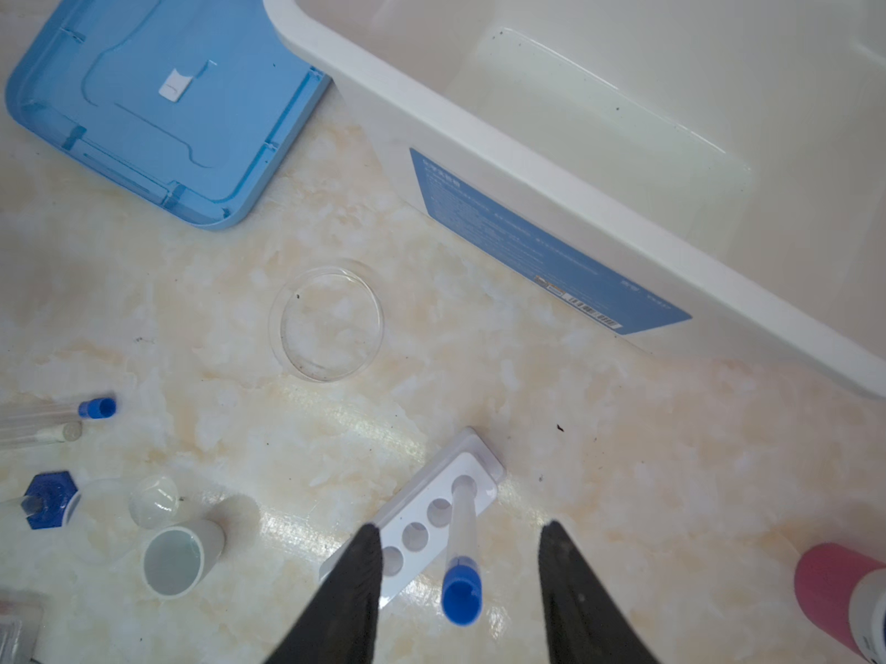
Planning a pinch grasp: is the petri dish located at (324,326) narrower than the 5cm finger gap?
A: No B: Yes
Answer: A
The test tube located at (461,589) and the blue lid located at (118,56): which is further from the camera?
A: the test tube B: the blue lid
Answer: B
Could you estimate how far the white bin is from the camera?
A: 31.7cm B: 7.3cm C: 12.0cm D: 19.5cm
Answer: A
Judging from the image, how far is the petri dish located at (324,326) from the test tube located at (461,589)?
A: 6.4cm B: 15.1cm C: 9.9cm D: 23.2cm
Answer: D
